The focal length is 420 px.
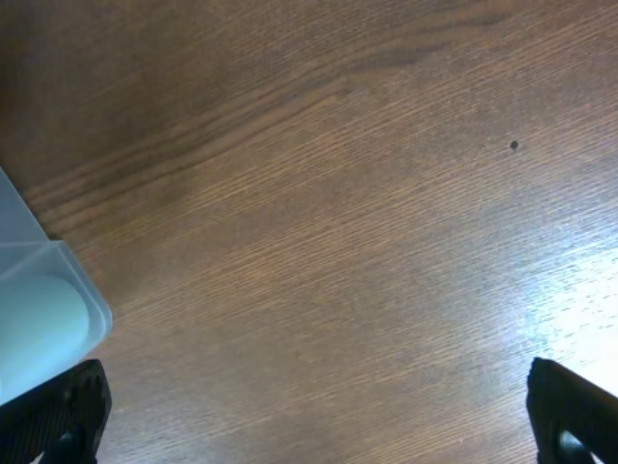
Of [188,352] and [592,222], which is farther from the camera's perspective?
[188,352]

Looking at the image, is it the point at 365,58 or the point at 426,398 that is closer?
the point at 365,58

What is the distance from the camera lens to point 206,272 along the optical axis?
0.921ft

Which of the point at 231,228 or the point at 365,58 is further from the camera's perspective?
the point at 231,228

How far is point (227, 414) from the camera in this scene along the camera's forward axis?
0.957 ft

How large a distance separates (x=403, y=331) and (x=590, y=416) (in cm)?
20.5

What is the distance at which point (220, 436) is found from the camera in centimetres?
29.4

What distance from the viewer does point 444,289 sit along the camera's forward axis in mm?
267

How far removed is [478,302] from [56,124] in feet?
0.990

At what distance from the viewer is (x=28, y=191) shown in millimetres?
286

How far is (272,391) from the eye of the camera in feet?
0.940

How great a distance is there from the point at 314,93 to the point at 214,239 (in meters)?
0.114

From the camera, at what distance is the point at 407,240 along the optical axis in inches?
10.43

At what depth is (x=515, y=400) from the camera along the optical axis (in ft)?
0.890

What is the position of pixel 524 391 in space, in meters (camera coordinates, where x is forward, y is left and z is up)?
(0.270, -0.140, -0.103)

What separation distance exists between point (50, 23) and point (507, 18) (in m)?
0.288

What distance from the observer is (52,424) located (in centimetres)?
7.7

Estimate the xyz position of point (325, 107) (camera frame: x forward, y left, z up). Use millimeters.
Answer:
(260, -10, 77)

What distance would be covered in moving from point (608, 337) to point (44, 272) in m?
0.372

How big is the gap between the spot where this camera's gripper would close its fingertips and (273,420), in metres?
0.218

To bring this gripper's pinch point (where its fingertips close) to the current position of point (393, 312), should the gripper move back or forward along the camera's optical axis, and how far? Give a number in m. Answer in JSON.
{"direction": "forward", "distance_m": 0.177}

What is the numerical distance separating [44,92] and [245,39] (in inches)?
5.54

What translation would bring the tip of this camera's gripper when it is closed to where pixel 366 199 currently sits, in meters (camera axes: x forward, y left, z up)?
(0.169, -0.036, 0.055)

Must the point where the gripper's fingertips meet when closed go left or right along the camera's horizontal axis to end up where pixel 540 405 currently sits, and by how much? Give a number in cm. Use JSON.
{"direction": "right", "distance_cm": 4.9}

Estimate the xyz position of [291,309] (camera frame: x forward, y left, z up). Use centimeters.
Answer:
(27.8, 1.2, -5.2)
